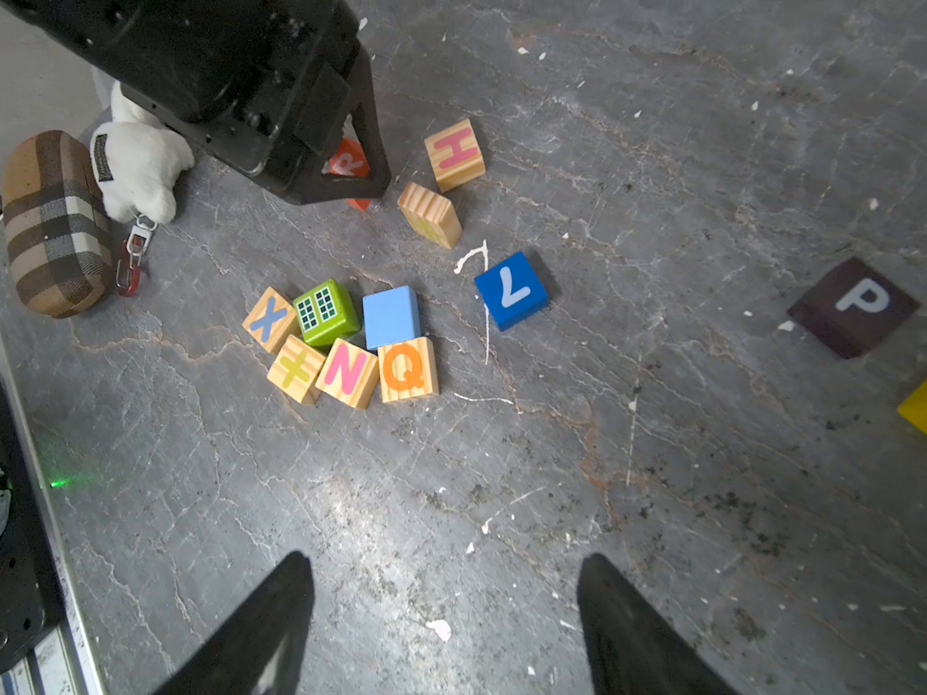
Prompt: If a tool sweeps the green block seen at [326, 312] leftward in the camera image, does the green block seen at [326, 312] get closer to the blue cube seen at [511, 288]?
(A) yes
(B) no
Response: (B)

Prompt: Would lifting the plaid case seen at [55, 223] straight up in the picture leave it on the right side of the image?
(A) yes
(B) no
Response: (B)

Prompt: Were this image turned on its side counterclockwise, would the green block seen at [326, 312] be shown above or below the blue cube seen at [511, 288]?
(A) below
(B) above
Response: (A)

